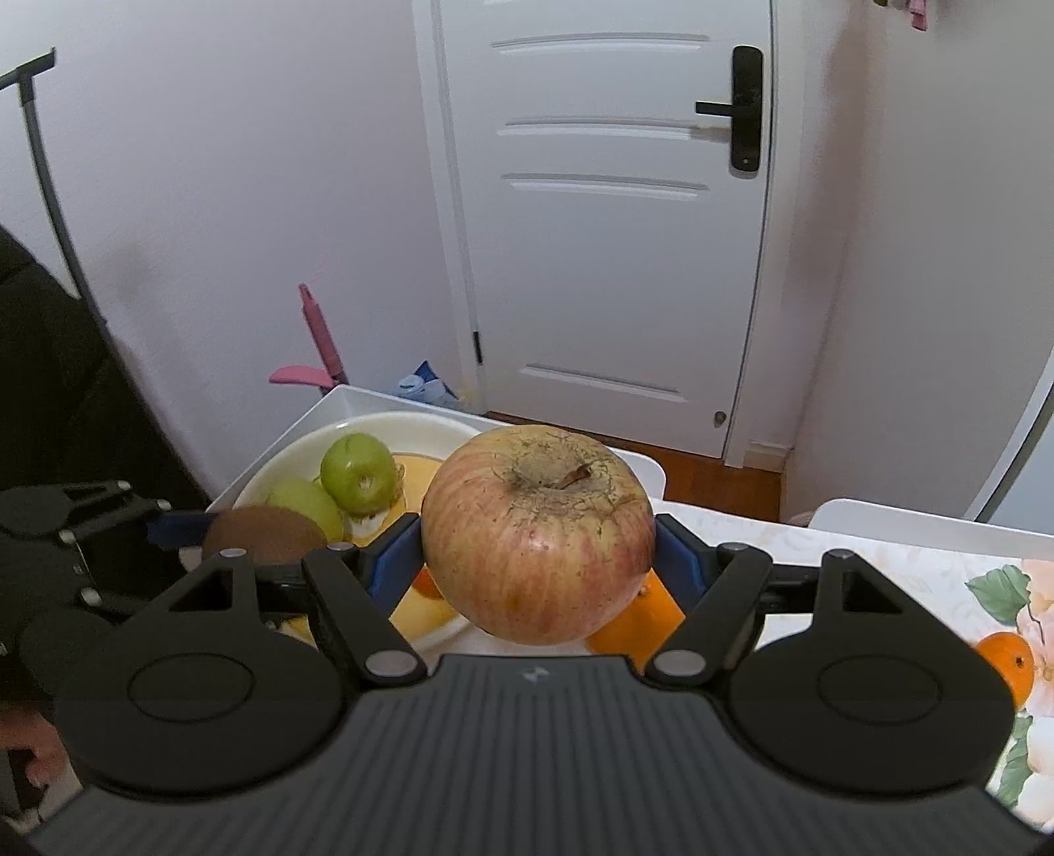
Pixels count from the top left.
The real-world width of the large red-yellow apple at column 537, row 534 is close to 6.0 cm.
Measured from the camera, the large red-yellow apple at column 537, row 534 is 11.0 cm away.
